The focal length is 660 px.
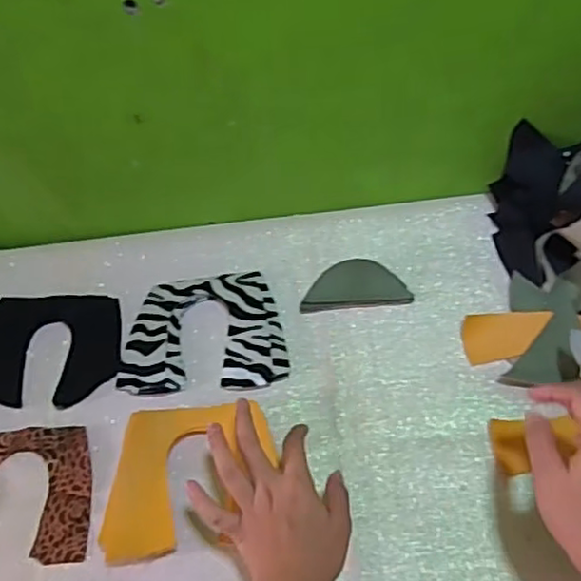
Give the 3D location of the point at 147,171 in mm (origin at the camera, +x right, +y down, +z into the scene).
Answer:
(-148, -124, 682)

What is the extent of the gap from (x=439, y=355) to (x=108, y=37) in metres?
0.424

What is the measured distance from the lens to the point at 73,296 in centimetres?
72.1

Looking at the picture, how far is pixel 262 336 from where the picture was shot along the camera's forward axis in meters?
0.672

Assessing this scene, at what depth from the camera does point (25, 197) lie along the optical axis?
70.5cm

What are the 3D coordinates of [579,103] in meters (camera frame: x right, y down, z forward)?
(0.291, -0.189, 0.643)

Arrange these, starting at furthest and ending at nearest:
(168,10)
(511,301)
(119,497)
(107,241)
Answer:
1. (107,241)
2. (511,301)
3. (119,497)
4. (168,10)

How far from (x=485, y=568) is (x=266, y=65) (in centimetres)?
47.0

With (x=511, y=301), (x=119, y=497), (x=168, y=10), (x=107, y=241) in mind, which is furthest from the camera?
(x=107, y=241)

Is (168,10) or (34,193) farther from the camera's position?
(34,193)

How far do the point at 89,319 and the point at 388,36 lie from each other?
41.7 centimetres

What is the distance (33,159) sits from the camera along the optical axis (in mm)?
658

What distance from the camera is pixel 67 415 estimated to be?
65.9 centimetres

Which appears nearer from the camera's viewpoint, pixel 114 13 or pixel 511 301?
pixel 114 13

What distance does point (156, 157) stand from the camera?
0.666m

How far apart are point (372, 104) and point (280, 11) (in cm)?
13.5

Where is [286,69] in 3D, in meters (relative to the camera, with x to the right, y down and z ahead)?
(-0.003, -0.202, 0.591)

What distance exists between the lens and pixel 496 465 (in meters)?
0.585

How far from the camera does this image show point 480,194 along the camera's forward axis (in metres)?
0.741

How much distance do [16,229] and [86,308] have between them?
0.446ft

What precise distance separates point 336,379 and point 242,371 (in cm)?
9.3

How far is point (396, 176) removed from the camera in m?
0.702

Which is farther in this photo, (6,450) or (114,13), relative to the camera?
(6,450)
